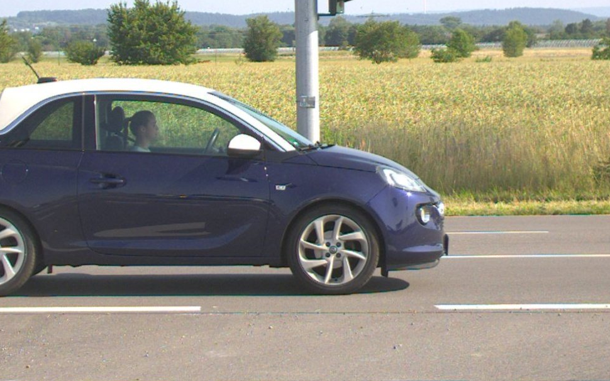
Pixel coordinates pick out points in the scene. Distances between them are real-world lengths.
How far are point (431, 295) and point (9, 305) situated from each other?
2.86 meters

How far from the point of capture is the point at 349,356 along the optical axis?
11.3 meters

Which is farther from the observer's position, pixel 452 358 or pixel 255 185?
pixel 255 185

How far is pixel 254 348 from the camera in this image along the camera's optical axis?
11.8 meters

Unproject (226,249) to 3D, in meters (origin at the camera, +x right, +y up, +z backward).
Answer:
(-0.52, -0.39, -14.44)

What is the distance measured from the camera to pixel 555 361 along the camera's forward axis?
36.5 ft

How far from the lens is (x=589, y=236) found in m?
20.5

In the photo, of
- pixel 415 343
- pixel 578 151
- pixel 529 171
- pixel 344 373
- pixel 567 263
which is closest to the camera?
pixel 344 373

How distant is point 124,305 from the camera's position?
14121mm

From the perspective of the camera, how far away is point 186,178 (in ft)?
47.6

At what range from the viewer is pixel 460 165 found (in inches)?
1357

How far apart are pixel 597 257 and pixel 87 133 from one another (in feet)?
15.7

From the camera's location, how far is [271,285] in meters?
14.5

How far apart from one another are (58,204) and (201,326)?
2.03 metres

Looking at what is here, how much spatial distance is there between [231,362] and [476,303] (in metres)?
3.42

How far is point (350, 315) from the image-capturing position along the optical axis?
1341cm

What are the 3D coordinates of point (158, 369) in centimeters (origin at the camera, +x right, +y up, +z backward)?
(-75, -91, -1102)

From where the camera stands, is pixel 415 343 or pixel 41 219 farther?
pixel 41 219

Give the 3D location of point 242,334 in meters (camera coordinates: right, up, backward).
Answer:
(-0.36, -0.82, -12.47)

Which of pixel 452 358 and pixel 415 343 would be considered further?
pixel 415 343

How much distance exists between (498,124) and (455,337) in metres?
28.4

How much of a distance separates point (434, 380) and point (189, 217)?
167 inches

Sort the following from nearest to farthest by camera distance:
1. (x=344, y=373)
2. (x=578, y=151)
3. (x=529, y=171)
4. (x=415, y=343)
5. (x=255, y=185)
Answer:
(x=344, y=373) < (x=415, y=343) < (x=255, y=185) < (x=529, y=171) < (x=578, y=151)
